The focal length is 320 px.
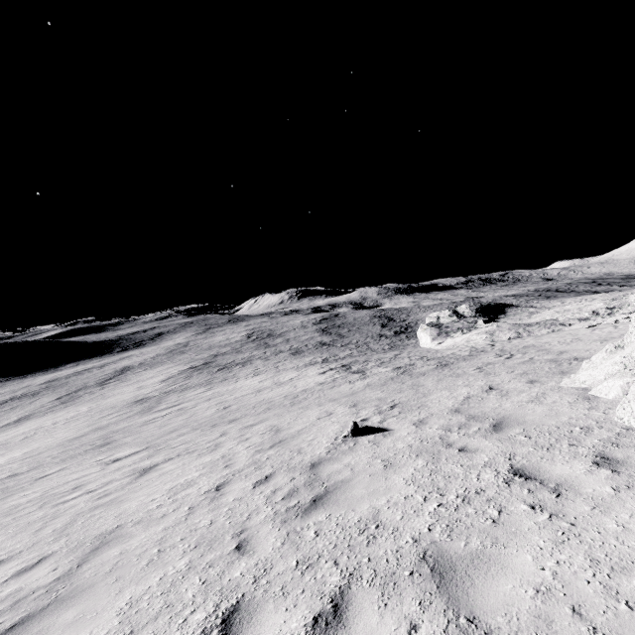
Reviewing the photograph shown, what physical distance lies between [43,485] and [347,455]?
10.9 m

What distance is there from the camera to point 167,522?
5.95m

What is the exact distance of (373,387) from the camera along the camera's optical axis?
15484 mm

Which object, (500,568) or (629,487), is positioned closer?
(500,568)

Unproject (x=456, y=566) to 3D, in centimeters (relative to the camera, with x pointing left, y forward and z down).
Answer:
(-140, 318, 249)

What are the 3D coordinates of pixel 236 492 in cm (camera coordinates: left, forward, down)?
(167, 657, 363)

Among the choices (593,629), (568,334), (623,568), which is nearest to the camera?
(593,629)

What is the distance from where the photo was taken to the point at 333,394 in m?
15.9

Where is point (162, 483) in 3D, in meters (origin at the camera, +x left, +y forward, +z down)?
(4.05, 8.27, 4.33)

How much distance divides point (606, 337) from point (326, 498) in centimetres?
1606

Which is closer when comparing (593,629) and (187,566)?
(593,629)

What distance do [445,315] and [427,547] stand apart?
50224 mm

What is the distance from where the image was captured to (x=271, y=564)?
156 inches

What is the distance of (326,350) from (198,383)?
814 inches

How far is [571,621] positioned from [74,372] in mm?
92654

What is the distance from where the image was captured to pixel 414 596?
2951 mm

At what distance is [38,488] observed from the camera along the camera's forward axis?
34.6 feet

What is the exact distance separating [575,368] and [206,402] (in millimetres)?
22025

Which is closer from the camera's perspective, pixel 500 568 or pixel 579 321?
pixel 500 568

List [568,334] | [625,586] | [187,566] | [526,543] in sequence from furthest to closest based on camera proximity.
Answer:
[568,334]
[187,566]
[526,543]
[625,586]

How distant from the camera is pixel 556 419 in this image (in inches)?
246

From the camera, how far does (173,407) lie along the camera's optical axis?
25.3m

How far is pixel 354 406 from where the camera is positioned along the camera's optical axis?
12109 mm
